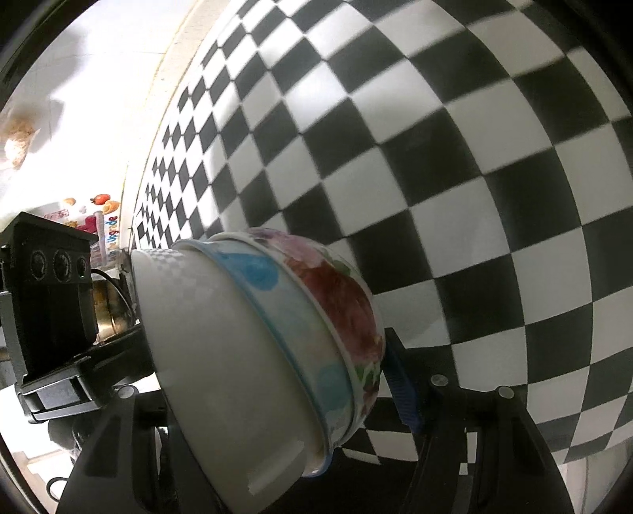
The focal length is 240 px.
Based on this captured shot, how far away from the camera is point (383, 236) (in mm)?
132

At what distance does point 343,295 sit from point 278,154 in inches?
5.23

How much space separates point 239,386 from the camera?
51 mm

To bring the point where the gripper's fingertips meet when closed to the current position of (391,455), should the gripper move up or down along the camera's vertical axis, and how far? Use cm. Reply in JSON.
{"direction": "down", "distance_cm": 12.9}

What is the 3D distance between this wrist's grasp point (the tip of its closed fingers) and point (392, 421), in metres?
0.104

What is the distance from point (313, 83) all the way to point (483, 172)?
0.121 m

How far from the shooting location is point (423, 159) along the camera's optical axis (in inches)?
4.17

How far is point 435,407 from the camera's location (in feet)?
0.215

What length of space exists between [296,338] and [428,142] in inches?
4.31

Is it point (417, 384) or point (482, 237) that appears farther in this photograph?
point (482, 237)

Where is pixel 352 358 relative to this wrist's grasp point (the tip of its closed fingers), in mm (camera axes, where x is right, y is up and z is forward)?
(11, 9, -57)

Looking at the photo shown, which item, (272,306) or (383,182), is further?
(383,182)

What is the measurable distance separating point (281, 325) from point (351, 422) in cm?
4.7

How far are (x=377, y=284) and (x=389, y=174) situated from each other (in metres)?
0.063

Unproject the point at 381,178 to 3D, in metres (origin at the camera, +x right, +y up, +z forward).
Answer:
(0.036, 0.049, 0.124)

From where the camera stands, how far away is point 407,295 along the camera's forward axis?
13.0 centimetres

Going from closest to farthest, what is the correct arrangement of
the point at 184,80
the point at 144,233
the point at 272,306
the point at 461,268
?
the point at 272,306, the point at 461,268, the point at 184,80, the point at 144,233

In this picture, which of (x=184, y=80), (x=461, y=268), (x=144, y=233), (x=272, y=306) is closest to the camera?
(x=272, y=306)

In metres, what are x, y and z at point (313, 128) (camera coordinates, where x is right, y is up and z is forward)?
(-0.001, 0.092, 0.142)

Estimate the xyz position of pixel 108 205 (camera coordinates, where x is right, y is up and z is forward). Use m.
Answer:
(-0.586, 0.181, 0.498)

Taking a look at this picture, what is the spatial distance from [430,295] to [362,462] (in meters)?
0.202

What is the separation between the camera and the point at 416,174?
0.111 metres

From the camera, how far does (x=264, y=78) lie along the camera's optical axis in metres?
0.156

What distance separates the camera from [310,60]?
0.126 meters

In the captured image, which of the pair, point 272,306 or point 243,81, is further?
point 243,81

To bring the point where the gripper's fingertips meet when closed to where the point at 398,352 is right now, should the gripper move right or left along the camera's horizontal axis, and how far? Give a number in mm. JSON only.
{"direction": "right", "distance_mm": 34}

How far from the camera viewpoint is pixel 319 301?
0.235ft
